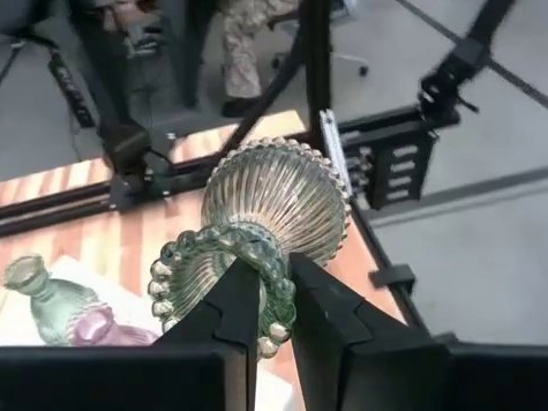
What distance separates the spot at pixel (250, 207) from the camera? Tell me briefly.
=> About 139 mm.
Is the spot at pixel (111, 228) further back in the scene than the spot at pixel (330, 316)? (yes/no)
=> Yes
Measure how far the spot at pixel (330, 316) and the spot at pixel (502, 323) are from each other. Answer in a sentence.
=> It's about 1491 mm.
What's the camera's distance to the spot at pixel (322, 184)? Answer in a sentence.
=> It's about 153 mm away.
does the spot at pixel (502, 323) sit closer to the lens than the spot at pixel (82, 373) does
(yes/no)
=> No
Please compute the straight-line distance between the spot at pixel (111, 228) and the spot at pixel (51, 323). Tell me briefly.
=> Just about 357 mm.
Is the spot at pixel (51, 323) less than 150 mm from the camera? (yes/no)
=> No
